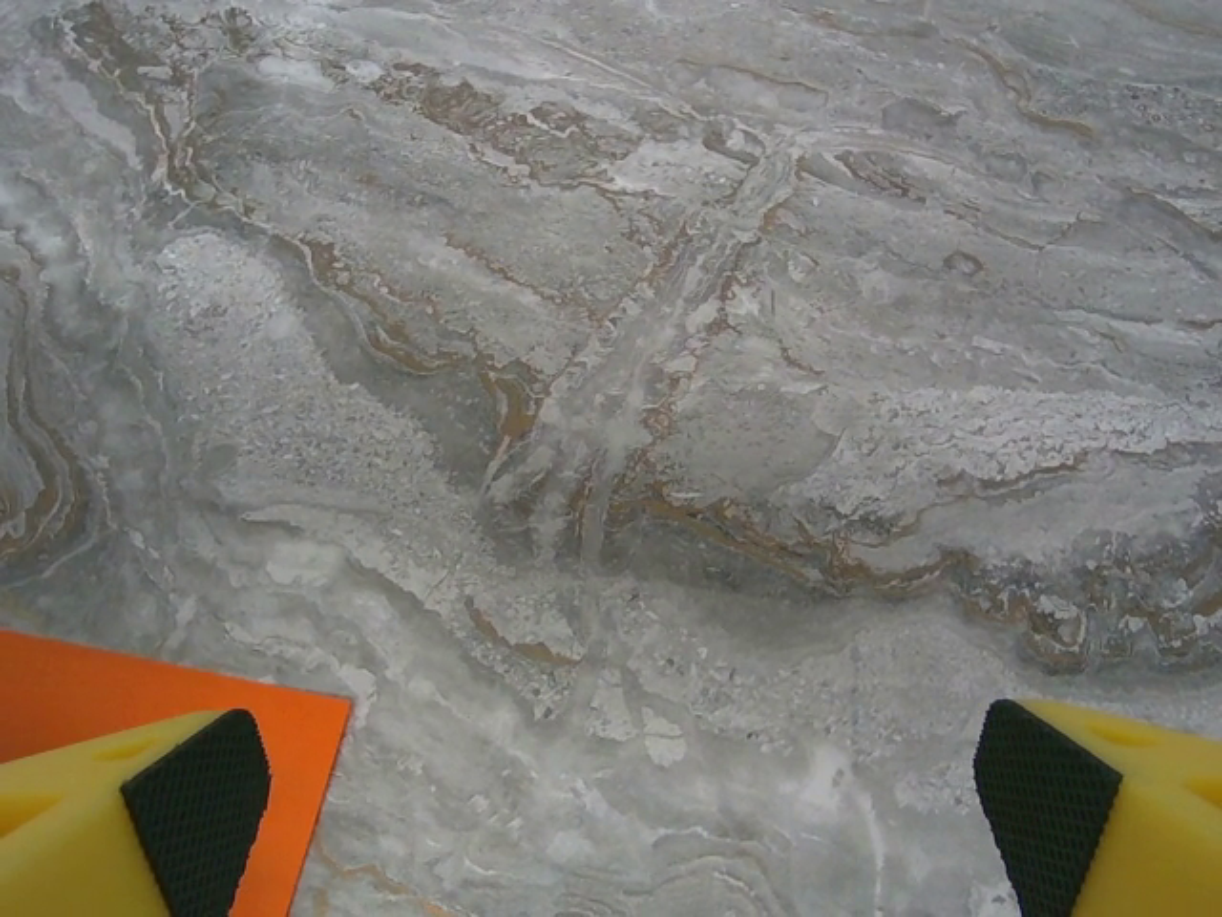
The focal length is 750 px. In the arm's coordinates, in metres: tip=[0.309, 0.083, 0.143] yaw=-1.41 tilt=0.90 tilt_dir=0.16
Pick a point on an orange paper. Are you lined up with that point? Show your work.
Orange paper: pixel (65, 692)
Spot straight below the gripper: (626, 790)
Error right in the image ≈ -0.166 m
Error up in the image ≈ 0.029 m
Image right, in the arm's axes = (cos(yaw), sin(yaw)) = (cos(-1.41), sin(-1.41)) = (0.160, -0.987)
Image up, in the arm's axes = (-sin(yaw), cos(yaw)) = (0.987, 0.160)
Move = error right × image right + error up × image up = -0.166 × (0.160, -0.987) + 0.029 × (0.987, 0.160) = (0.002, 0.168) m
New position = tip + move = (0.309, 0.083) + (0.002, 0.168) = (0.311, 0.251) m
Length of the move = √(0.002² + 0.168²) = 0.168 m
Lined up (within 0.02 m)? 0.168 ≥ 0.02, so no
